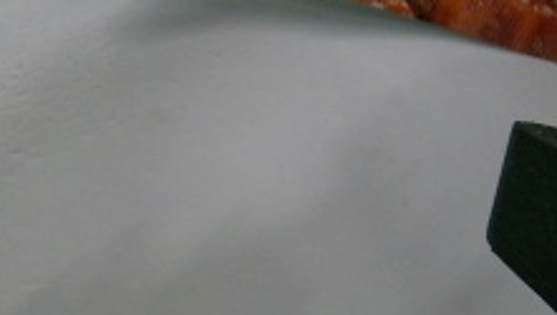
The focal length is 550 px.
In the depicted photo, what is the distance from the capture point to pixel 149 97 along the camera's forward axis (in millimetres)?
150

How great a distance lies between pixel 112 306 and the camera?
124 mm

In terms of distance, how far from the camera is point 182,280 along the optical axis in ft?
0.423

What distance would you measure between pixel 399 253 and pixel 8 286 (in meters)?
0.095

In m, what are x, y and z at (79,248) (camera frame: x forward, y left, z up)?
(0.128, 0.049, -0.022)

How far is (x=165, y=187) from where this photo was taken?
0.455 feet

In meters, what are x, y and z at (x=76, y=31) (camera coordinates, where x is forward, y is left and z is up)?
(0.157, 0.061, 0.038)

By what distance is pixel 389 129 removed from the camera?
0.157 metres

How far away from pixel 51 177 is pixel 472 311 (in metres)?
0.108

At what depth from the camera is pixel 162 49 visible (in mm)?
158

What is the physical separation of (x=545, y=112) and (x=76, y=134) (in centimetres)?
13.1

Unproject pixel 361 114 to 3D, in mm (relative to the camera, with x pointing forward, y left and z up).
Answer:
(158, -22, 12)

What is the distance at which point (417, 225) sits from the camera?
0.476ft

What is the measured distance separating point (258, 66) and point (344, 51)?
0.026 meters

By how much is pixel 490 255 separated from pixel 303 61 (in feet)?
0.234

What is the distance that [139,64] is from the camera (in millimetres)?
155

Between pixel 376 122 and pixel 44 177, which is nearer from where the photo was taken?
pixel 44 177

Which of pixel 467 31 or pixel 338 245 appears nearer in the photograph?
pixel 338 245

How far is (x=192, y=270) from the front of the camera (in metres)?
0.130
